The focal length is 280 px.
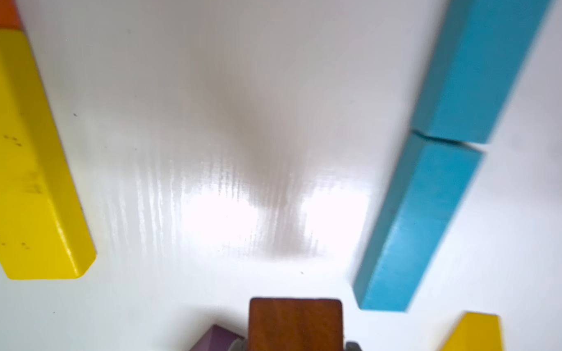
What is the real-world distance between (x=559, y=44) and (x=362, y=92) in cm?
8.2

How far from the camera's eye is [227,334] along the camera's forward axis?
15.8 cm

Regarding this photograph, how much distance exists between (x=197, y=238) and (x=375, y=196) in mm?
90

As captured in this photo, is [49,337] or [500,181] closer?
[500,181]

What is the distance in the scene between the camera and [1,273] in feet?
0.45

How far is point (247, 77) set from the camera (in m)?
0.11

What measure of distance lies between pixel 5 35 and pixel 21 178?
4.4 cm

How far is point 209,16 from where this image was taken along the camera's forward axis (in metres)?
0.10

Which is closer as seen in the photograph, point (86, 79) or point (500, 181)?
point (86, 79)

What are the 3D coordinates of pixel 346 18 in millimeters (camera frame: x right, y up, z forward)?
(24, 53, 104)

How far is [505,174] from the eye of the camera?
0.13 metres

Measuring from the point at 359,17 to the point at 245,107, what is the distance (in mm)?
53

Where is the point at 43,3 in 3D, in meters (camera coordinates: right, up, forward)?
(-0.077, 0.052, 0.099)

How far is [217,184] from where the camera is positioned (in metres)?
0.13

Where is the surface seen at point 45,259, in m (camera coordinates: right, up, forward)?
(-0.099, -0.034, 0.119)

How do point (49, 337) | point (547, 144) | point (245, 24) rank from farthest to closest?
point (49, 337), point (547, 144), point (245, 24)

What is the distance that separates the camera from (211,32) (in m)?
0.10

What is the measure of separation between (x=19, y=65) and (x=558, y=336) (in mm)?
338

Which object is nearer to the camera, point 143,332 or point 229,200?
point 229,200

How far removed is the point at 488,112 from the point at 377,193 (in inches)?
2.12

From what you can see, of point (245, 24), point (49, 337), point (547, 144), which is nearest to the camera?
point (245, 24)

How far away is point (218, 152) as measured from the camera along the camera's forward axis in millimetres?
121

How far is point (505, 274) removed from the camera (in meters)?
0.16
